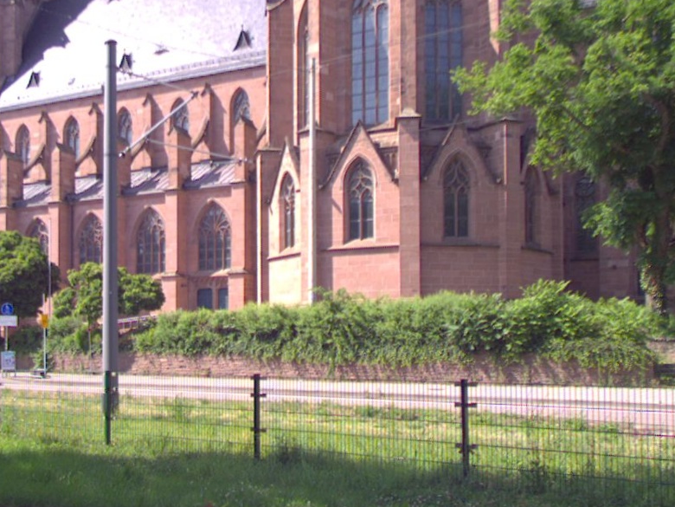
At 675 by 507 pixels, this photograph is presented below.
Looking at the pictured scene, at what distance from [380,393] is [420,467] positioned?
67.7ft

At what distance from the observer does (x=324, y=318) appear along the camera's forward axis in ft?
116

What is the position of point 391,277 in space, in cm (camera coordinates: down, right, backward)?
(112, 240, -4109)

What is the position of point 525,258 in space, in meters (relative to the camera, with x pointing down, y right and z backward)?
(0.30, 8.84, -43.53)

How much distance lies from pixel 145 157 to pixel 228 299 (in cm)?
1526

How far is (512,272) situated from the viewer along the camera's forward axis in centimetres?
4187

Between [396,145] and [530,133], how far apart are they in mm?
6982

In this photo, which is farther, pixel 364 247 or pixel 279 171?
pixel 279 171

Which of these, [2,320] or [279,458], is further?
[2,320]

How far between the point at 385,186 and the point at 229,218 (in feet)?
57.8

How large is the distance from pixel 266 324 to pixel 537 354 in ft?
37.6

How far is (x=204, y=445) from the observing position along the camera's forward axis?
12.4 metres

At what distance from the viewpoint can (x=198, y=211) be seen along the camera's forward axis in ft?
189

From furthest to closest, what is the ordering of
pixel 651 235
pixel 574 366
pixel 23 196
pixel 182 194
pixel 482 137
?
pixel 23 196, pixel 182 194, pixel 482 137, pixel 651 235, pixel 574 366

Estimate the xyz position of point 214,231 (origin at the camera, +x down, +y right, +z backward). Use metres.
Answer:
(-1.40, -8.26, -57.24)

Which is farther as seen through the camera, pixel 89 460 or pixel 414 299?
pixel 414 299

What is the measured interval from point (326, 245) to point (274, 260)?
4.06m

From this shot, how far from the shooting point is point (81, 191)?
63672mm

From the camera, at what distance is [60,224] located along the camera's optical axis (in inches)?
2382

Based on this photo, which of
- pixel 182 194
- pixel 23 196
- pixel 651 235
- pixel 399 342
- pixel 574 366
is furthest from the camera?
pixel 23 196

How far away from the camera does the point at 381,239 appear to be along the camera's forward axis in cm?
4149

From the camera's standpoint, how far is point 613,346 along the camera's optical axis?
30054mm

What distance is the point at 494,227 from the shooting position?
138 feet
